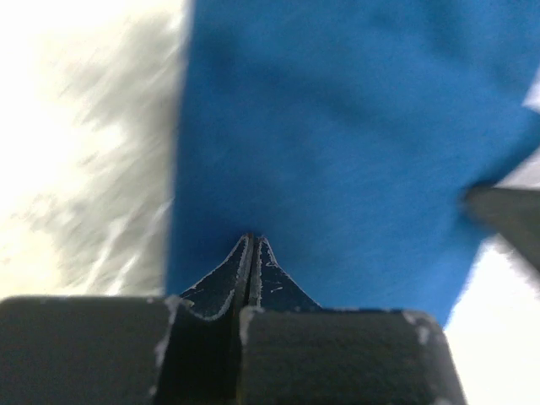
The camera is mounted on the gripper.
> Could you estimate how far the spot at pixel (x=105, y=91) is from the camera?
Roughly 12.0 cm.
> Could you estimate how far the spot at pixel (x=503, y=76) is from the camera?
Roughly 18.7 cm.
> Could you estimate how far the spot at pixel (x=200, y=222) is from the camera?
Roughly 14.9 cm.
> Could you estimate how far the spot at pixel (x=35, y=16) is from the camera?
Roughly 10.4 cm.
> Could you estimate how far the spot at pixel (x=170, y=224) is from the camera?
Roughly 14.9 cm.
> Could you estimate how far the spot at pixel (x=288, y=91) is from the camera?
Roughly 14.1 cm.
